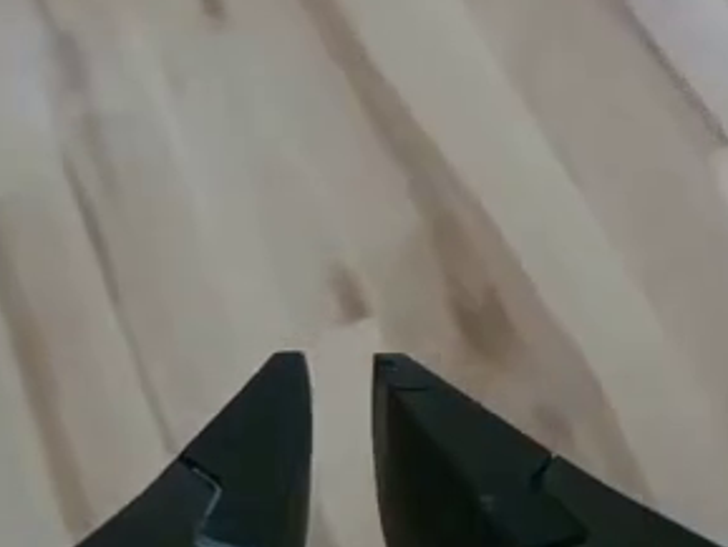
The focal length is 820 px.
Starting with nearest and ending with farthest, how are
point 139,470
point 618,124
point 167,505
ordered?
point 167,505 → point 139,470 → point 618,124

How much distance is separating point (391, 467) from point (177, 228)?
0.762 ft

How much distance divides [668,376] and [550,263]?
0.179 feet

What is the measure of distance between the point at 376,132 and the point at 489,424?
0.813 ft

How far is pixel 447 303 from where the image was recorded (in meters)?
0.302

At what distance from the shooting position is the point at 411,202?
0.314m

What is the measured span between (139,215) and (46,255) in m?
0.041

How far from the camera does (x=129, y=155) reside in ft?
1.075

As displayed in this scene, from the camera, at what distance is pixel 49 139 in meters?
0.333

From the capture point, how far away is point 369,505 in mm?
282

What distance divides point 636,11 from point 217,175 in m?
0.177

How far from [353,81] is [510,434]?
26.5 cm

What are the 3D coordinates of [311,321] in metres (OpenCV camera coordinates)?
(-0.020, 0.018, 0.303)

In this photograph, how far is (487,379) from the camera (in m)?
0.293

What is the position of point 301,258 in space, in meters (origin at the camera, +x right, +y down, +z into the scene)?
(-0.025, -0.006, 0.310)

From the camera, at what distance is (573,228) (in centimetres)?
30.7

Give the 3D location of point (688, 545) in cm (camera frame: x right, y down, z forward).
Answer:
(2.4, 2.0, 6.5)

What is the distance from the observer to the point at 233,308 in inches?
12.04

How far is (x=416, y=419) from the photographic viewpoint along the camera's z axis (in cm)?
9.0

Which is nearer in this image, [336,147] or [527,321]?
[527,321]

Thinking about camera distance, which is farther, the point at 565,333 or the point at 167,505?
the point at 565,333

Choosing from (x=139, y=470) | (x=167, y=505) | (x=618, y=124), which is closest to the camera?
(x=167, y=505)

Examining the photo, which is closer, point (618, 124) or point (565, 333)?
point (565, 333)
